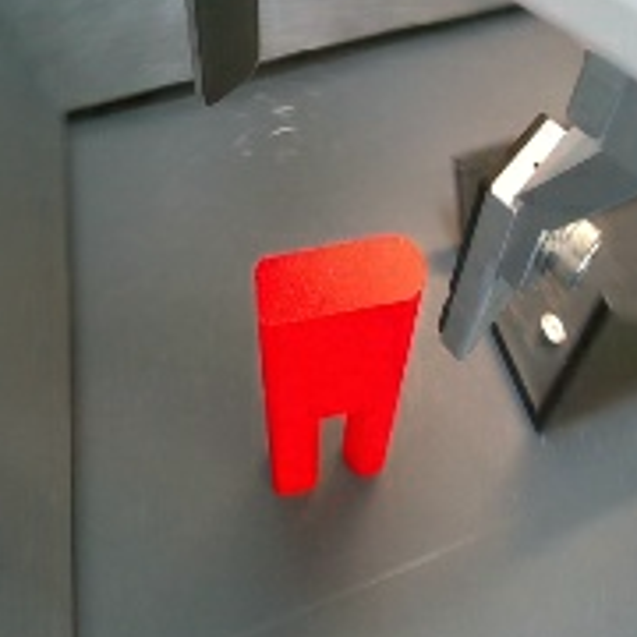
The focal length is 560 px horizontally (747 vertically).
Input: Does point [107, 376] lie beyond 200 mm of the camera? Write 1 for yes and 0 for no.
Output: 1
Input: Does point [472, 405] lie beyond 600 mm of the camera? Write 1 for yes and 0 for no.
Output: 0
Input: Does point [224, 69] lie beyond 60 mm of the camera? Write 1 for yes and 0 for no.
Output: 1
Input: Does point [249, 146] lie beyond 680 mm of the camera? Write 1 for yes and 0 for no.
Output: 0
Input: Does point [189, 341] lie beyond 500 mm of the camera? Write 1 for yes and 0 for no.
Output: 0
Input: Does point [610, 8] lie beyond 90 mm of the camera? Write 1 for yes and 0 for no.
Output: 0
